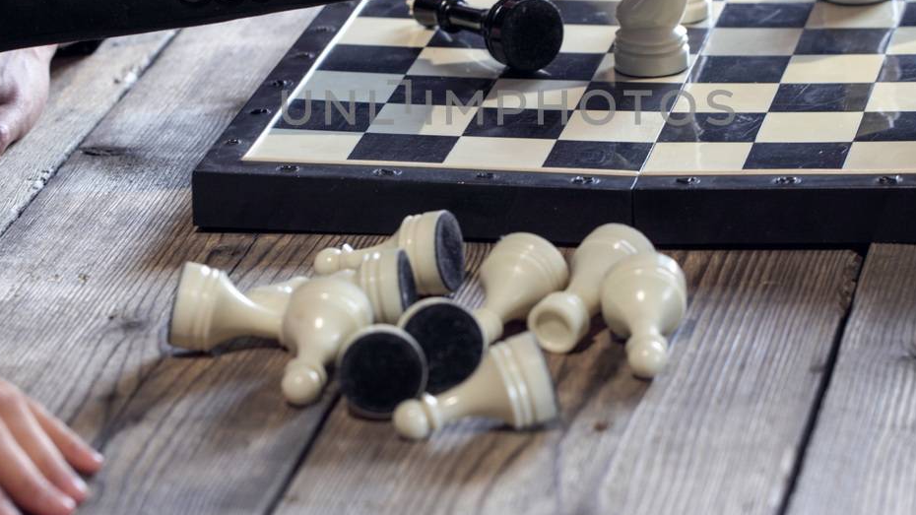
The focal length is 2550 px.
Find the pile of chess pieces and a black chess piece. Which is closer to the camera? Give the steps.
Pile of chess pieces: pixel (435, 333), depth: about 97.3 cm
Black chess piece: pixel (500, 26), depth: about 116.6 cm
Depths: 97.3 < 116.6
Closer to the camera: pile of chess pieces
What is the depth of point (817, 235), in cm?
106.0
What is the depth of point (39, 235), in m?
1.111
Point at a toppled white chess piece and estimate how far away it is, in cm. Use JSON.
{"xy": [489, 392], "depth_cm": 95.3}
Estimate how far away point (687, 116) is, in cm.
113.0
